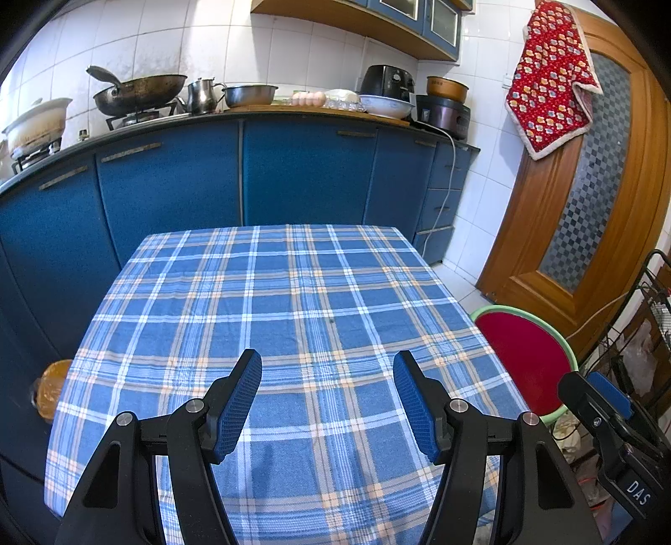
[request] Depth estimate for the kettle at (x=204, y=96), please. (Unit: centimeters) Digits only.
[reply] 68.0
[request] checking depth order, the metal bowl at (x=250, y=94) or the desk at (x=294, y=293) nearer the camera?
[reply] desk
[request] Please compare the point at (x=215, y=321) and the point at (x=325, y=163) and say which is nearer to the camera.
[reply] point at (x=215, y=321)
[request] Which of the point at (x=199, y=412) and the point at (x=229, y=99) is at the front, depth-wise?
[reply] point at (x=199, y=412)
